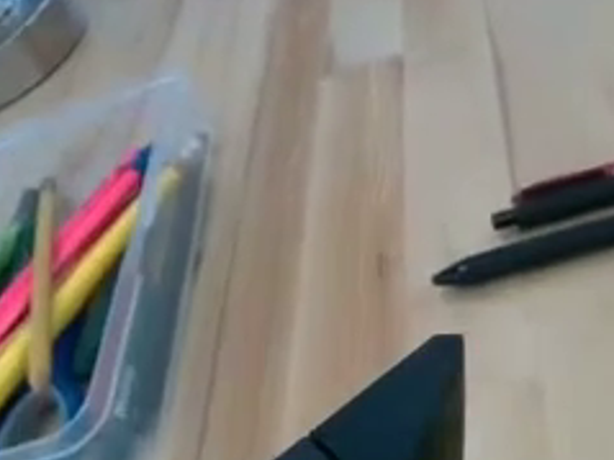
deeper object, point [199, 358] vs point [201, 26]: point [201, 26]
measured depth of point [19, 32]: 57 cm
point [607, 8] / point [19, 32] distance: 38 cm
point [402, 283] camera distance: 30 cm
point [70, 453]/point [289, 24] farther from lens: point [289, 24]
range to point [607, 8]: 35 cm
